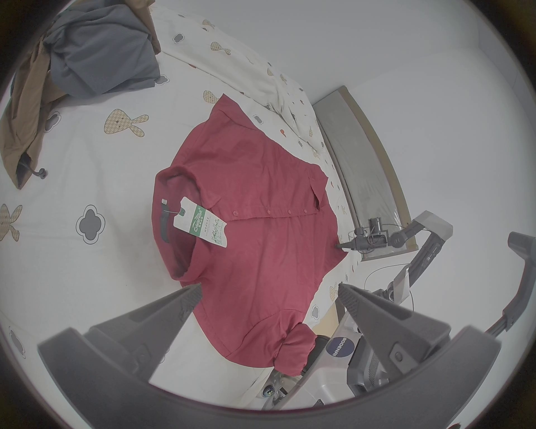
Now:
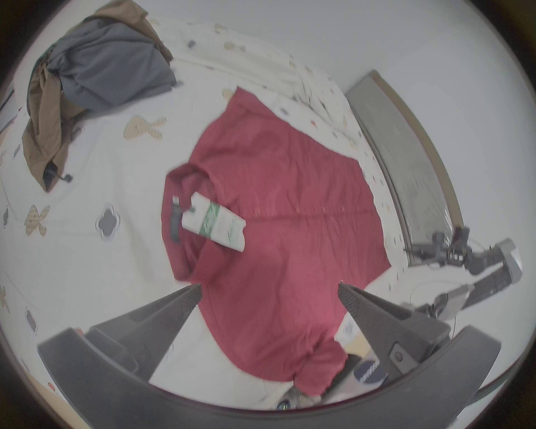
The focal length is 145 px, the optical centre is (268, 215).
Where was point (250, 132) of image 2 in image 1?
[230, 140]
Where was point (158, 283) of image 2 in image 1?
[148, 284]
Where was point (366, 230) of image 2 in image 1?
[324, 230]
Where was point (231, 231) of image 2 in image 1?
[215, 230]
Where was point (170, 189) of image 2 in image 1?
[160, 190]
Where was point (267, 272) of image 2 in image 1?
[246, 266]
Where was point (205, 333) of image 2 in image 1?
[196, 327]
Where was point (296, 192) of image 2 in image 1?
[267, 196]
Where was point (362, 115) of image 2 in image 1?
[326, 125]
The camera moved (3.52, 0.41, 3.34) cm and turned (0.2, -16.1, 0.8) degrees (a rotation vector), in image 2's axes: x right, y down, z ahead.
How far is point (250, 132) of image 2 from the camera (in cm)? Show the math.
Match in image 1: (230, 140)
Lens distortion: too large to triangulate
Depth by eye ≈ 25.9 cm
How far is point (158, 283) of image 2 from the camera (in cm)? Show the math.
Match in image 1: (148, 284)
Lens distortion: too large to triangulate
Depth by eye ≈ 15.3 cm
